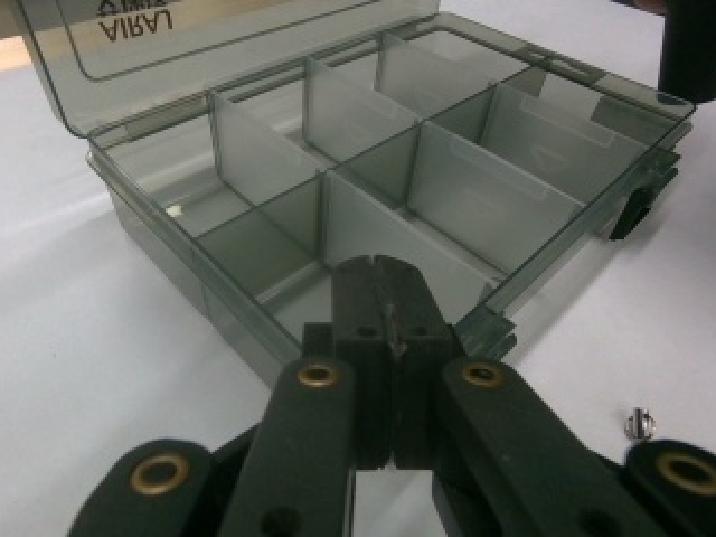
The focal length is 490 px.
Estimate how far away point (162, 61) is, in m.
0.16
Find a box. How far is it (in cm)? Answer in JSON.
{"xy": [316, 133], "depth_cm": 22.3}
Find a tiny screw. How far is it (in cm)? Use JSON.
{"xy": [638, 426], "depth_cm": 14.0}
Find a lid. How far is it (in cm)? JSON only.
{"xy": [128, 54], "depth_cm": 15.3}
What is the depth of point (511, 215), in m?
0.17
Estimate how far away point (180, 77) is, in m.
0.17
